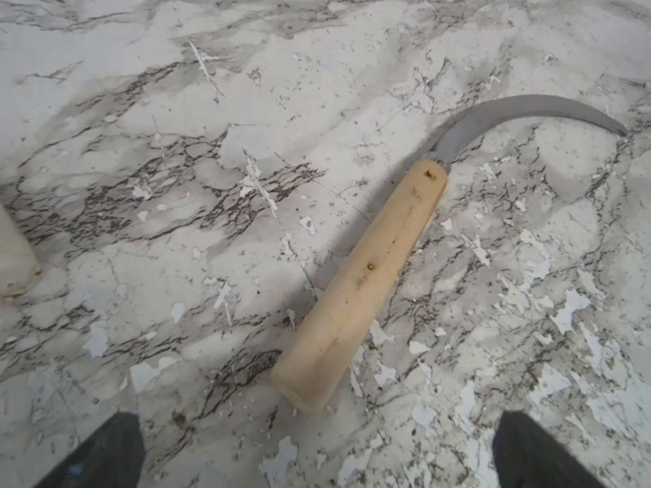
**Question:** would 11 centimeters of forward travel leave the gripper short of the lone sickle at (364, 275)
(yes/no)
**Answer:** No.

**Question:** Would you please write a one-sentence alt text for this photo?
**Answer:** A sickle with a pale wooden handle lies on a worn, marble-patterned surface.

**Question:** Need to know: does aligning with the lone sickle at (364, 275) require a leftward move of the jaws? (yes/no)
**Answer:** No.

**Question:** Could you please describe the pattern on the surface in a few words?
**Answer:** Worn, marble-like veining

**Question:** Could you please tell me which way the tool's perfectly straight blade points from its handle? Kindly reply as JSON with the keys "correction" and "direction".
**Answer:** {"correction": "The blade is curved, not straight.", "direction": "It extends to the right from the upper end of the handle."}

